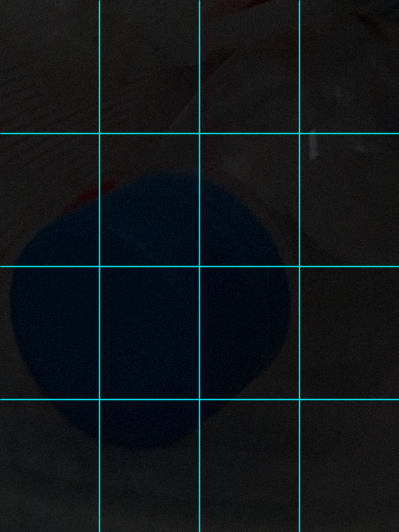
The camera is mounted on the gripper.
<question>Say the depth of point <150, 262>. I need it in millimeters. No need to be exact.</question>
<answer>84mm</answer>
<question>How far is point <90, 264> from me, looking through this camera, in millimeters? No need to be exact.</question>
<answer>87mm</answer>
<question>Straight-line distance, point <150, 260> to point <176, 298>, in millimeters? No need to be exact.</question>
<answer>5mm</answer>
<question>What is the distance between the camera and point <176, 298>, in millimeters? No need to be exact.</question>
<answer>83mm</answer>
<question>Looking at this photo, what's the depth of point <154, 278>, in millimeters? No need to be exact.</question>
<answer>84mm</answer>
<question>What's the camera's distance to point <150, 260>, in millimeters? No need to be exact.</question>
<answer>84mm</answer>
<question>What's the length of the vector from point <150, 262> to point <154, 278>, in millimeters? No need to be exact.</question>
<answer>2mm</answer>
